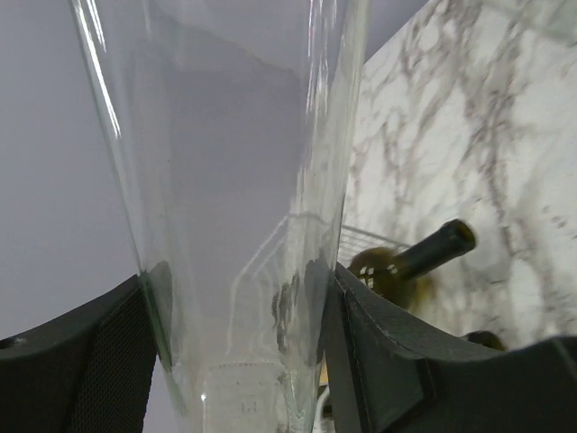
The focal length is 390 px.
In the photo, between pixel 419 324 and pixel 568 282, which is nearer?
pixel 419 324

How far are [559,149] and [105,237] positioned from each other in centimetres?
59.4

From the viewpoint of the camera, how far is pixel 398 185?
0.520 m

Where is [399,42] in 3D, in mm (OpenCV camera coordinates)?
(174, -273, 628)

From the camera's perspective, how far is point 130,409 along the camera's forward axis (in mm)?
93

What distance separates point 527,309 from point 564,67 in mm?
208

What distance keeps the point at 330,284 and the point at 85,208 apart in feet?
1.946

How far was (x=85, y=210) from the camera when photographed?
60.5 centimetres

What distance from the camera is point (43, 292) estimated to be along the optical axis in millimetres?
554

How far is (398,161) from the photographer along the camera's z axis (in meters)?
0.536

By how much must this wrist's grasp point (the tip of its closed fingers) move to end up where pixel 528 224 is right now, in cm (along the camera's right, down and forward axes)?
(21.5, -1.4, 18.5)

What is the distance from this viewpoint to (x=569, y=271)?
29.3cm

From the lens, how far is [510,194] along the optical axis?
35.8 cm

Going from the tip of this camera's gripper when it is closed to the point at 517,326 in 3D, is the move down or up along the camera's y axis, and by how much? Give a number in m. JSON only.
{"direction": "down", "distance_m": 0.065}

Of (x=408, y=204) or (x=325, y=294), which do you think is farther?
(x=408, y=204)

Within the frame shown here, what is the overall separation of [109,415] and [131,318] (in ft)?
0.075

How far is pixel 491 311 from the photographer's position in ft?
1.115

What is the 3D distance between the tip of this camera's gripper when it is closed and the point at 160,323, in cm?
3.9

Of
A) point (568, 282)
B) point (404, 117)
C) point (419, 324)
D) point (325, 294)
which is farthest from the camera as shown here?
point (404, 117)

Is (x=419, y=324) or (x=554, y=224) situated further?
(x=554, y=224)

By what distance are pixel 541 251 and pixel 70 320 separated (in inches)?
13.28

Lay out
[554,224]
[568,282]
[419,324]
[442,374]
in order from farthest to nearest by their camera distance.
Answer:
1. [554,224]
2. [568,282]
3. [419,324]
4. [442,374]

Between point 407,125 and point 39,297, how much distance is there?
1.910 ft

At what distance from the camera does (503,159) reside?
376 mm

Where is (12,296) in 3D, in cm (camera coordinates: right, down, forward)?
(-40.2, 11.6, 53.5)

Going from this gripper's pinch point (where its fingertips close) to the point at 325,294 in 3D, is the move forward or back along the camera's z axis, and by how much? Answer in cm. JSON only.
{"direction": "back", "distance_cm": 1.9}

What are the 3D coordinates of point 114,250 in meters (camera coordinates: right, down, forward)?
(-0.284, 0.055, 0.614)
